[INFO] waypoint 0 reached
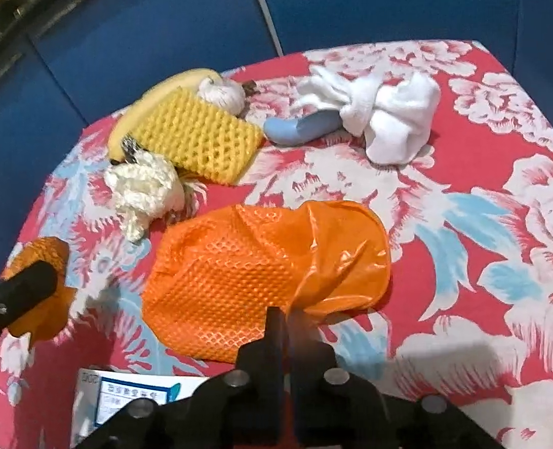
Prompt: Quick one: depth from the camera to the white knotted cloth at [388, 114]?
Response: It's 16.0 centimetres away.

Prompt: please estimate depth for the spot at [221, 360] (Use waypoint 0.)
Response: I'd say 13.3 centimetres.

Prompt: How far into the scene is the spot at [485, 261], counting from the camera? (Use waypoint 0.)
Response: I'd say 12.6 centimetres.

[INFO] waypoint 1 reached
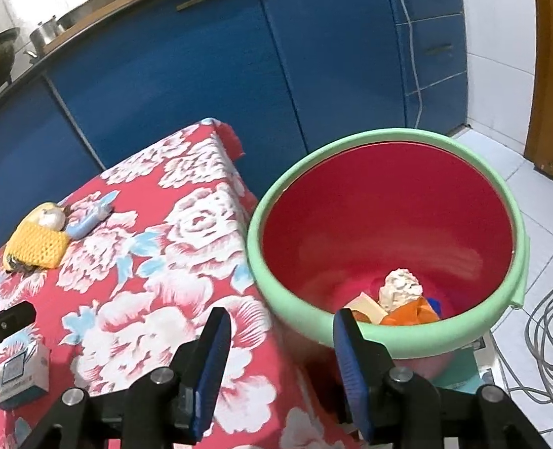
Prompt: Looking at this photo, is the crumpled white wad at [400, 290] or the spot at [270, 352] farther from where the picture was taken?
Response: The crumpled white wad at [400, 290] is more distant.

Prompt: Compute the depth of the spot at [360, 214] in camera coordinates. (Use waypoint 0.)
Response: I'd estimate 13.5 centimetres.

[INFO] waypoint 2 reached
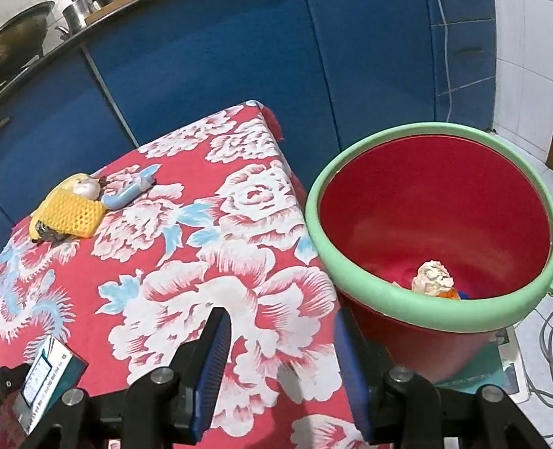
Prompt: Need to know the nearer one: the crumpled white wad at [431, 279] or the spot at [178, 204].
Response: The spot at [178, 204].

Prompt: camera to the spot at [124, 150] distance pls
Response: Depth: 61.4 centimetres.

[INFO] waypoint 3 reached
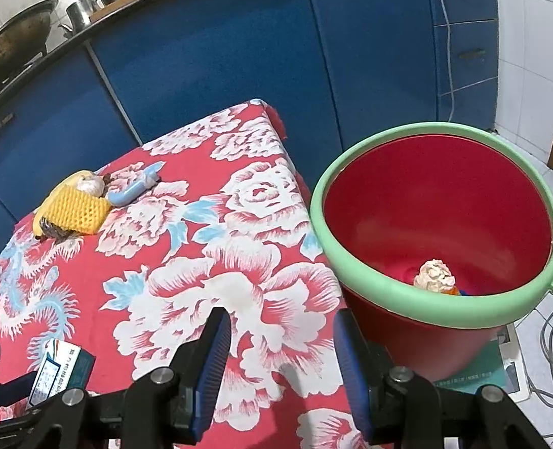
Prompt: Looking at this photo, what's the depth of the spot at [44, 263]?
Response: The spot at [44, 263] sits about 34.2 centimetres away.

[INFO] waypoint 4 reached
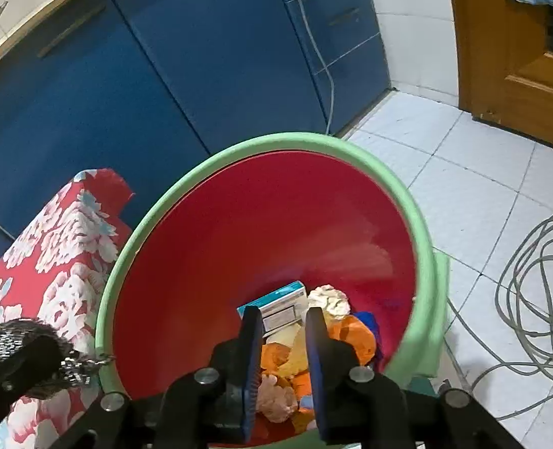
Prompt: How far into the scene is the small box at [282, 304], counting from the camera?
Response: Around 38.3 centimetres.

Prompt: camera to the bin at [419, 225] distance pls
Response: That's 16.7 centimetres.

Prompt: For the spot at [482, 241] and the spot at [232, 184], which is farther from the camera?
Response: Looks like the spot at [482, 241].

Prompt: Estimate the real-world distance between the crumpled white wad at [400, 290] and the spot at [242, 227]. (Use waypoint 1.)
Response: My estimate is 26.4 centimetres.

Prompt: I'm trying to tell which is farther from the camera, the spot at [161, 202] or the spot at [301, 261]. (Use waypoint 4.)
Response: The farther one is the spot at [301, 261].

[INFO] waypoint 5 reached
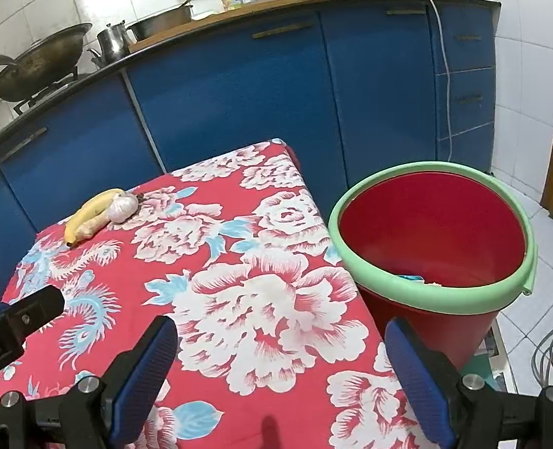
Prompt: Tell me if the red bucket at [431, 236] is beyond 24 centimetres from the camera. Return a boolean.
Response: true

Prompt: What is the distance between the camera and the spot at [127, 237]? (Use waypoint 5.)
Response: Maybe 41.5 centimetres.

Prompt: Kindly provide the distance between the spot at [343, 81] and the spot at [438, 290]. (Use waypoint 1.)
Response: Best guess: 59.3 centimetres.

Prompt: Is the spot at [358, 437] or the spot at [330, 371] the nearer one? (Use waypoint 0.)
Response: That would be the spot at [358, 437].

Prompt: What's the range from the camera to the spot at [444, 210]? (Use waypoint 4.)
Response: Close to 74.5 centimetres.

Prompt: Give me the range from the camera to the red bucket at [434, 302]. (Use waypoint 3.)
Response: The red bucket at [434, 302] sits about 17.2 centimetres away.

